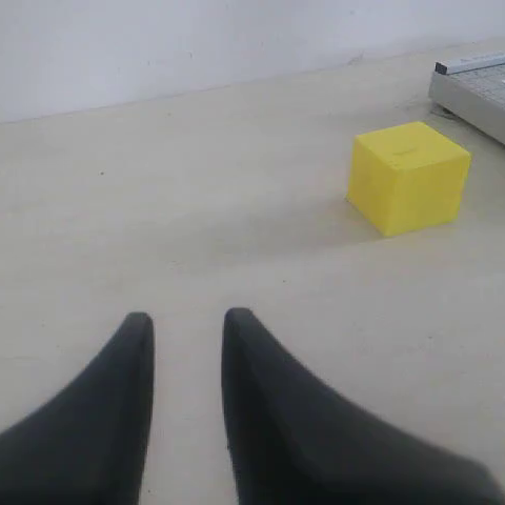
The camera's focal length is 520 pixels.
Q: How far must the arm move sideways so the gripper is aligned with the yellow cube?
A. left 155 mm B. right 155 mm
A: B
Q: How far in front of the tool tip does the yellow cube sit along the tool axis, ignoring sideways offset?
A. 263 mm B. 69 mm C. 134 mm
A: A
